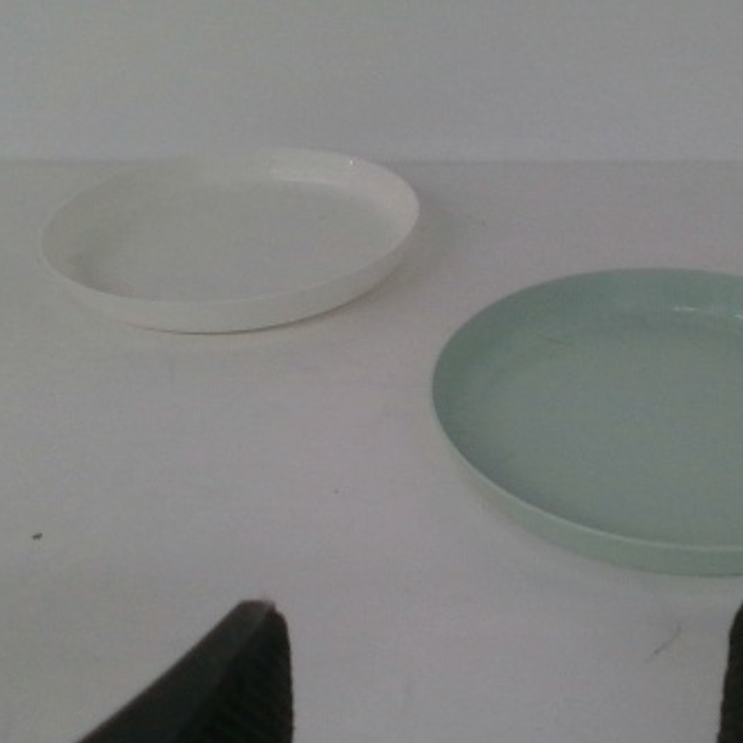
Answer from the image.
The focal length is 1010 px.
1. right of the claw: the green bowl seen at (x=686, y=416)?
Yes.
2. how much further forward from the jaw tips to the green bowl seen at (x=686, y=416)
That'd be 273 mm.
